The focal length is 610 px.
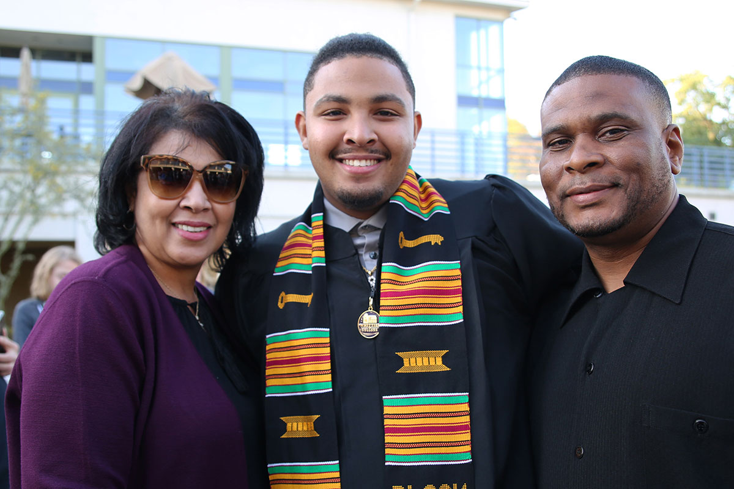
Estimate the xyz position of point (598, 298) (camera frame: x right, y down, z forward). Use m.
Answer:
(0.83, 0.19, 2.17)

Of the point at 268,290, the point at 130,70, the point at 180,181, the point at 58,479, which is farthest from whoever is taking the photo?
the point at 130,70

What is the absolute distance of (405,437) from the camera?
2.26 m

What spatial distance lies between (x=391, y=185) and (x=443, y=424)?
1010mm

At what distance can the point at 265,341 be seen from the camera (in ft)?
8.77

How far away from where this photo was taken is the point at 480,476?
87.3 inches

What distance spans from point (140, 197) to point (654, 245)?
73.8 inches

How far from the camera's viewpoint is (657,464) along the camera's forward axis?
69.9 inches

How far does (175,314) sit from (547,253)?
1518mm

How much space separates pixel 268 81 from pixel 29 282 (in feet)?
28.4

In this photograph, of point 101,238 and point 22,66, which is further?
point 22,66

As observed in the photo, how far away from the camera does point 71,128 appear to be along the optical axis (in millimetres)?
13805

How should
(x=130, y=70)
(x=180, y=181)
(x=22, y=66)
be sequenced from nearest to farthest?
(x=180, y=181), (x=22, y=66), (x=130, y=70)

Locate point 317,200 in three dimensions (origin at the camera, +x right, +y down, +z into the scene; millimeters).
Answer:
(-228, -202, 2805)

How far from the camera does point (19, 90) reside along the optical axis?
1234cm

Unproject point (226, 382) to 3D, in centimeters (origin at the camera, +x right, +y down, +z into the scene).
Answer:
(-54, 53, 232)

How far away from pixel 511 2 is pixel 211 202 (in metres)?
16.6

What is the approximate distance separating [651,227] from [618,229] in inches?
5.2

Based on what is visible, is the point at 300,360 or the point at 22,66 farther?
the point at 22,66

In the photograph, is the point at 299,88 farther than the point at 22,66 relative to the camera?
Yes

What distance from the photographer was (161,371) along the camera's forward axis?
2.03 metres

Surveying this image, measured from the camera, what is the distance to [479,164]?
50.7ft

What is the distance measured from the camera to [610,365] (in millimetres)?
1949
